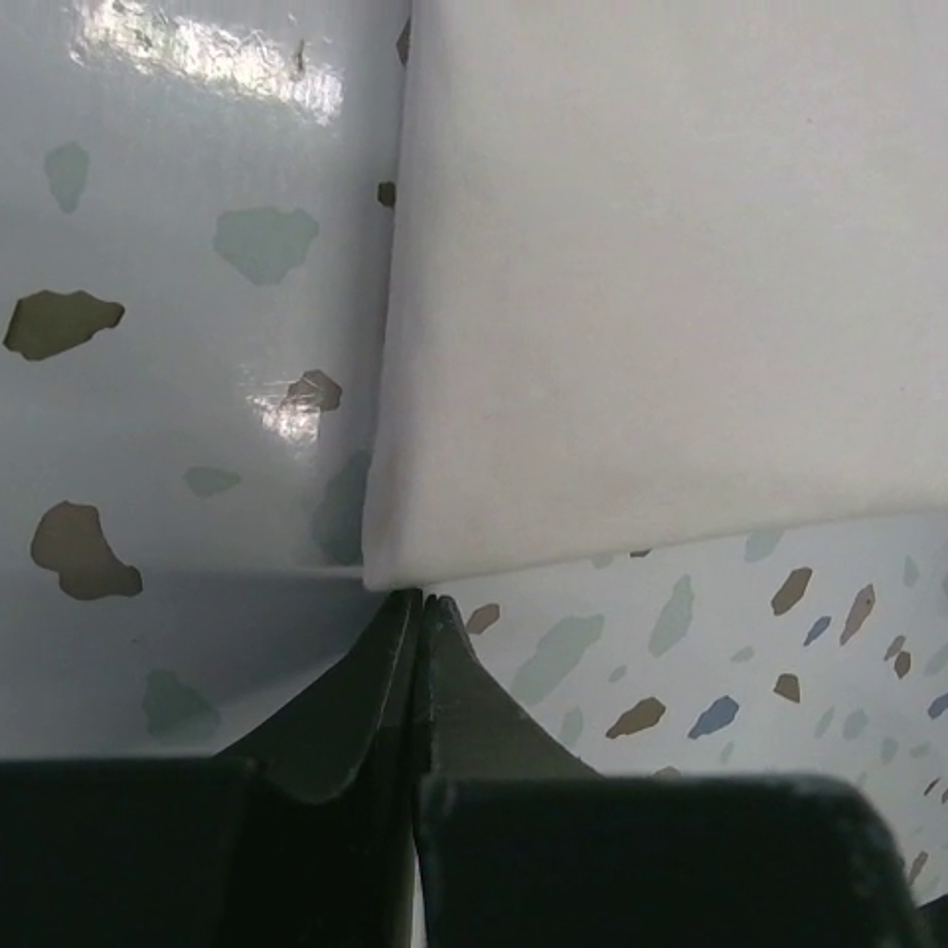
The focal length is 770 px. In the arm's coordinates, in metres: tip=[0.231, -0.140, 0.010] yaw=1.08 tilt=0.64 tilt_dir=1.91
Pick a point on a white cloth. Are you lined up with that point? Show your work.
White cloth: at (739, 271)
Where the gripper would land if it went straight down: (413, 597)
Error right in the image ≈ 0.057 m
Error up in the image ≈ 0.062 m
Image right, in the arm's axes = (cos(yaw), sin(yaw)) = (cos(1.08), sin(1.08)) = (0.471, 0.882)
Image up, in the arm's axes = (-sin(yaw), cos(yaw)) = (-0.882, 0.471)
Move = error right × image right + error up × image up = 0.057 × (0.471, 0.882) + 0.062 × (-0.882, 0.471) = (-0.028, 0.079) m
Target = tip + move = (0.231, -0.140) + (-0.028, 0.079) = (0.203, -0.061) m
Length of the move = √((-0.028)² + 0.079²) = 0.084 m
Lined up (within 0.02 m)? 0.084 ≥ 0.02, so no
